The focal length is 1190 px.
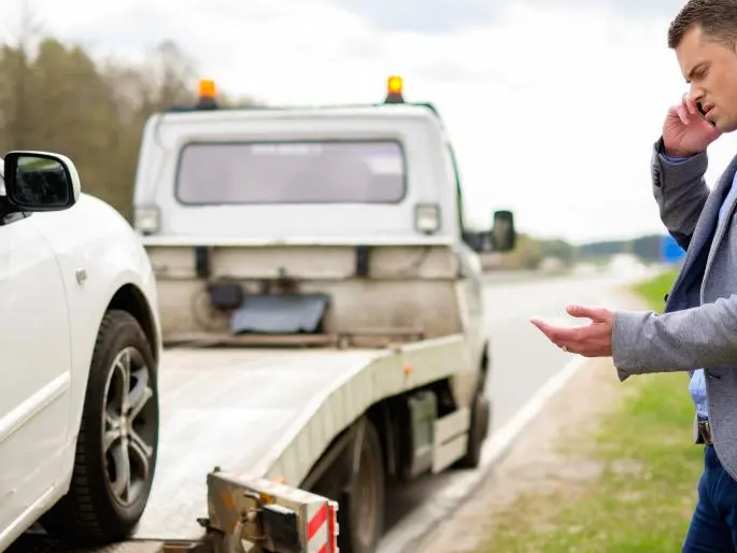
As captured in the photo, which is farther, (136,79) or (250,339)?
(136,79)

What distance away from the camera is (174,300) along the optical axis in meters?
8.11

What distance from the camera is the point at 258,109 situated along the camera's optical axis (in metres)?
8.20

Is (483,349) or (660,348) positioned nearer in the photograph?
(660,348)

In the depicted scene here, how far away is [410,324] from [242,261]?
121cm

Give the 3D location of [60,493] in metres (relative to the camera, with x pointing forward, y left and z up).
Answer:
(3.57, 0.93, -0.65)

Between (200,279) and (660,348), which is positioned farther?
(200,279)

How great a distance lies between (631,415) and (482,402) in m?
3.13

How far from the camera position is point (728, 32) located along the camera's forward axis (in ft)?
8.40

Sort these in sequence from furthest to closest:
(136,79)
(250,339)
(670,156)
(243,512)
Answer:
(136,79)
(250,339)
(243,512)
(670,156)

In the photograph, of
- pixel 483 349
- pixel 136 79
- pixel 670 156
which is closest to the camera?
pixel 670 156

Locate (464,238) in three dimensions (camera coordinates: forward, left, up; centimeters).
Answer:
(870, -70, 28)

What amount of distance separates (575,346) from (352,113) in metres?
5.82

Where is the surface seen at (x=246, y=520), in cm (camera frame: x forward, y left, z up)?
(400, 41, -82)

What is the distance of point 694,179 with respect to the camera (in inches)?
118

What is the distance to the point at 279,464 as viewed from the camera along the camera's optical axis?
4.55 metres

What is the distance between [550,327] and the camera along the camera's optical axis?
2.58 meters

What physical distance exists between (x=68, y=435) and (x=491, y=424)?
8583 mm

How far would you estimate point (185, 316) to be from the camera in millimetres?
8146

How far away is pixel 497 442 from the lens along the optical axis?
409 inches

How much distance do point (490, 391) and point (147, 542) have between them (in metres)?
10.9

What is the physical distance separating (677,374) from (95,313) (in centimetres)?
1284

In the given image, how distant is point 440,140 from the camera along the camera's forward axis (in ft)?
26.8
